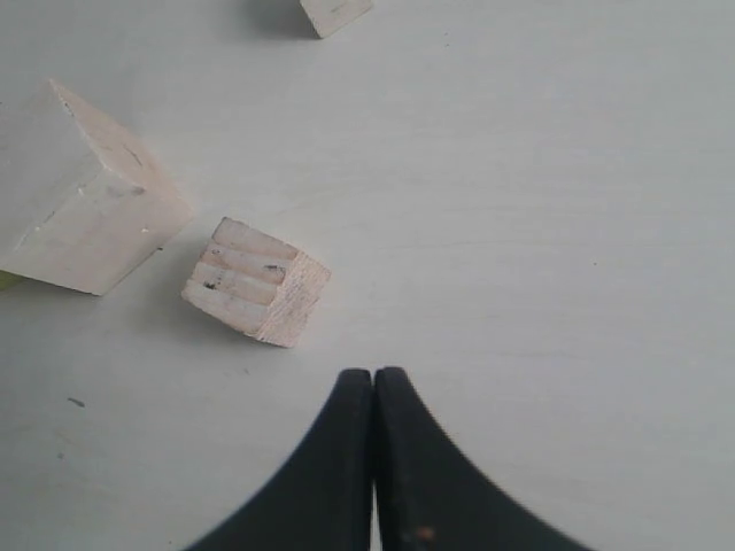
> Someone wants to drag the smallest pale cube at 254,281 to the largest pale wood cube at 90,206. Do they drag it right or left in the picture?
Left
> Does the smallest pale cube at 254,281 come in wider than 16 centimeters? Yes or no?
No
